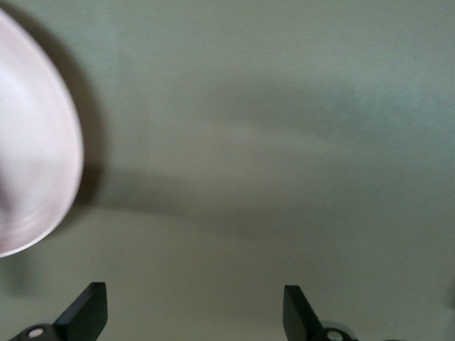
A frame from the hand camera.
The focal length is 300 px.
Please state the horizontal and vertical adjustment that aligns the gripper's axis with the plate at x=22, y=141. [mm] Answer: 136 mm left, 92 mm up
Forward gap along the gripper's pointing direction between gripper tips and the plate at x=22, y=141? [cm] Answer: 7.2 cm
